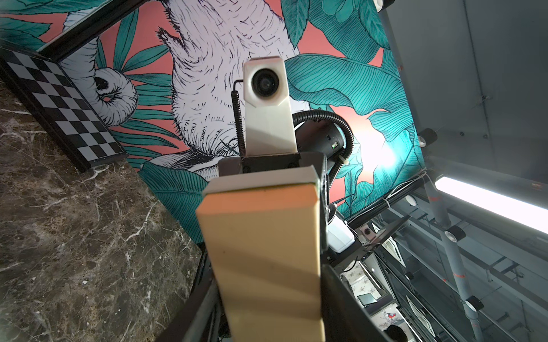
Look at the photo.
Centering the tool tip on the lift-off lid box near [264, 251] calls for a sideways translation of 0.002 metres left.
